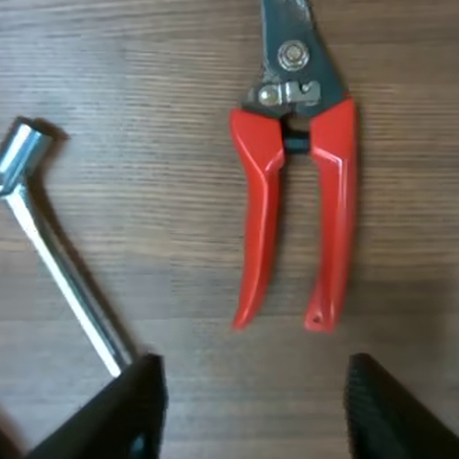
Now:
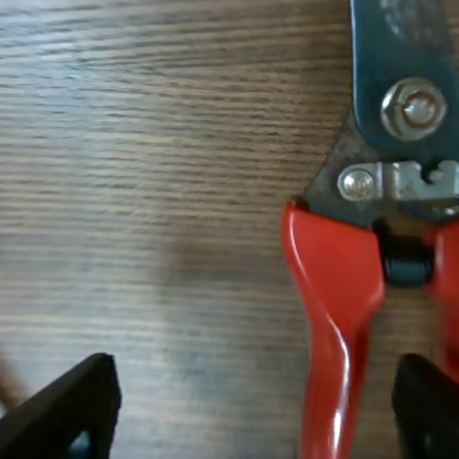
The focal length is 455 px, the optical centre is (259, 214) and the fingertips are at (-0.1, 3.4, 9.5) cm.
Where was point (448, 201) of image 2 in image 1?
[314, 102]
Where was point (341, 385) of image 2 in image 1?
[263, 199]
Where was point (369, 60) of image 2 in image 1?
[271, 31]
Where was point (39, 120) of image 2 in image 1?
[98, 68]
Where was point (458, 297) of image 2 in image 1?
[322, 155]
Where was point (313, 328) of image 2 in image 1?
[247, 172]
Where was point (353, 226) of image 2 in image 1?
[266, 117]
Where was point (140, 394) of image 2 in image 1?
[149, 236]
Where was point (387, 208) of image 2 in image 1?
[285, 109]
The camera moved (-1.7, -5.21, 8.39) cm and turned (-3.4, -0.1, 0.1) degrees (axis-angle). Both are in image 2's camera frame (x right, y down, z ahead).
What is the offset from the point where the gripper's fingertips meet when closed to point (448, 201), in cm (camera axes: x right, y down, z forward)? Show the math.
In image 1: (314, 102)
Lens distortion: small
With the camera's turn undone = (314, 102) rotated by (3.4, 0.1, -0.1) degrees = (316, 73)
Disparity in x = 316 - 448 = -132 px
Pixels from centre = 316 - 259 = 57 px
Depth = (focal length * move right - pixels from centre * move ahead) / disparity = (455 * (-1.7) - 57 * 8.39) / (-132) = (-773.5 - 478.23) / (-132) = -1251.73 / (-132) = 9.5 cm
Right of the camera = (x - centre x) * depth / focal length = (448 - 259) * 9.5 / 455 = 3.9 cm
Down from the camera = (y - centre y) * depth / focal length = (201 - 214) * 9.5 / 455 = -0.3 cm
From the fingertips = (right, down, depth) - fingertips = (3.9, -0.3, 9.5) - (-0.1, 3.4, 9.5) = (4.0, -3.7, 0.0) cm
Would closing now pinch that exact spot? no
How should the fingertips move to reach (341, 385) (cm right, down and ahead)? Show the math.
In image 1: (263, 199)
Lens distortion: small
With the camera's turn undone = (263, 199) rotated by (3.4, 0.1, -0.1) degrees = (264, 172)
Disparity in y = 172 - 385 = -213 px
Pixels from centre = 172 - 214 = -42 px
Depth = (focal length * move down - pixels from centre * move ahead) / disparity = (455 * (-5.21) - (-42) * 8.39) / (-213) = (-2370.55 - (-352.38)) / (-213) = -2018.17 / (-213) = 9.5 cm
Right of the camera = (x - centre x) * depth / focal length = (341 - 259) * 9.5 / 455 = 1.7 cm
Down from the camera = (y - centre y) * depth / focal length = (385 - 214) * 9.5 / 455 = 3.6 cm
From the fingertips = (right, down, depth) - fingertips = (1.7, 3.6, 9.5) - (-0.1, 3.4, 9.5) = (1.8, 0.2, 0.0) cm
Would closing now pinch that exact spot? yes
